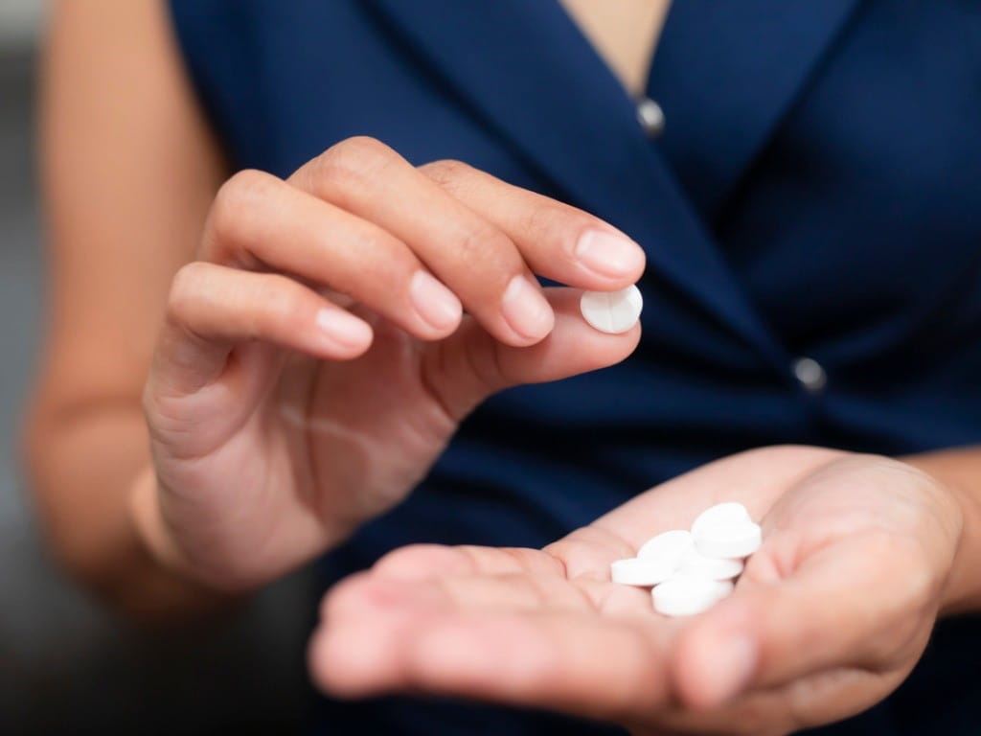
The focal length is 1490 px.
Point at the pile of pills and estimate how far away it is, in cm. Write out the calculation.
Position in the image: (694, 562)
Edges: (613, 581), (759, 526)
Apparent size = √((759 − 613)² + (581 − 526)²) = 156 px
Physical size ≈ 3.0 cm
Depth = focal length × physical size / apparent size = 1490 × 3.0 / 156 = 28.7 cm
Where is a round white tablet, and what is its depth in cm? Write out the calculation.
Position in the image: (689, 595)
Edges: (653, 600), (732, 587)
Apparent size = √((732 − 653)² + (600 − 587)²) = 80 px
Physical size ≈ 1.5 cm
Depth = focal length × physical size / apparent size = 1490 × 1.5 / 80 = 27.9 cm
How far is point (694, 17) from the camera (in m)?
0.362
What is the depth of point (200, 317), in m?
0.284
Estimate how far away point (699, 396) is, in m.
0.387
